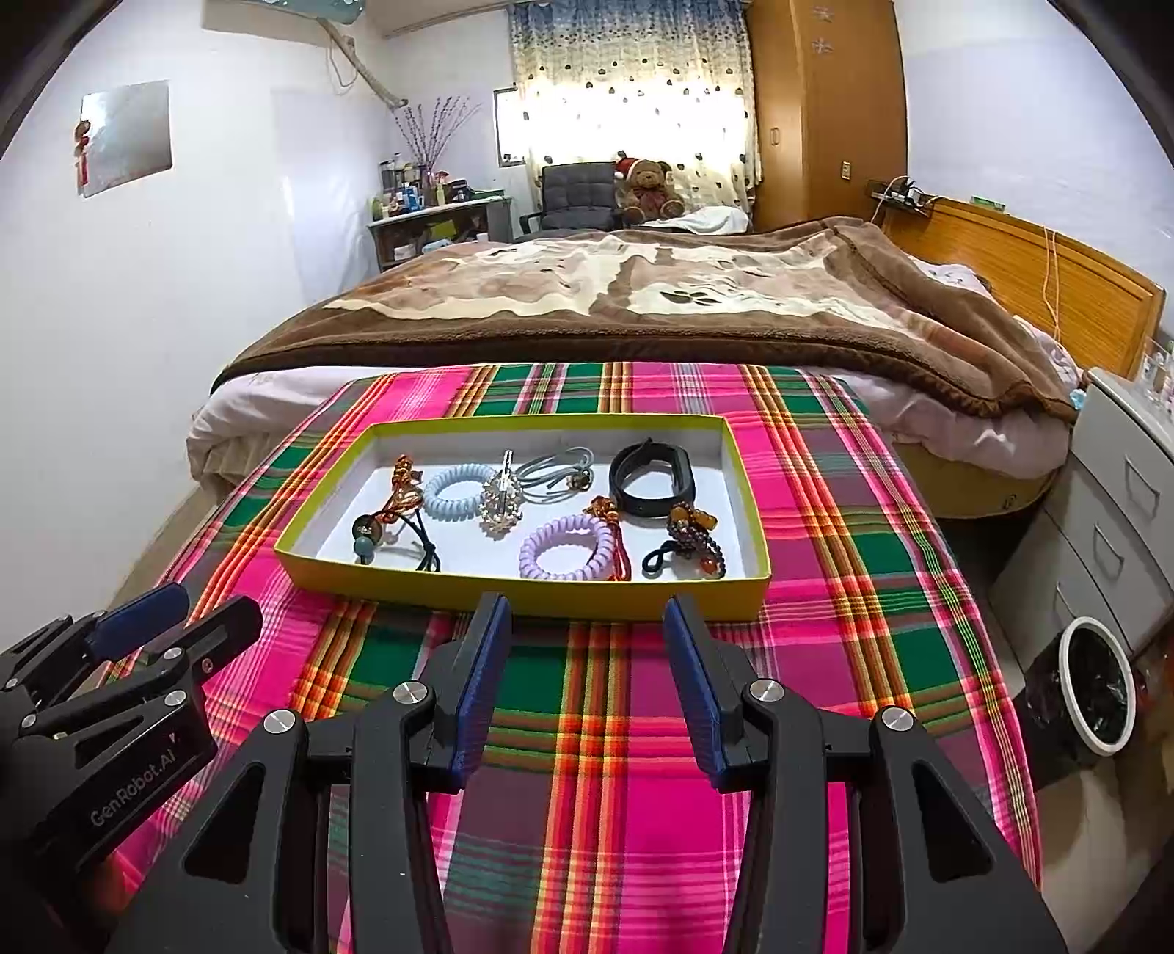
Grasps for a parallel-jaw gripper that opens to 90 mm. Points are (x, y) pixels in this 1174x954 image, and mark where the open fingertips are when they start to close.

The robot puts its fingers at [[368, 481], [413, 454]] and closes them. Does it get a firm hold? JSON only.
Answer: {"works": false, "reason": "misses"}

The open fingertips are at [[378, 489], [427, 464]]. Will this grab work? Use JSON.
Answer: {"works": true}

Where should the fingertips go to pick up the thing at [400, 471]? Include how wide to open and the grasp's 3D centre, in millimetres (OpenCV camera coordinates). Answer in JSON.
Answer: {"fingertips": [[390, 491], [418, 462]], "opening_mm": 37, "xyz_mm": [-136, -12, 324]}

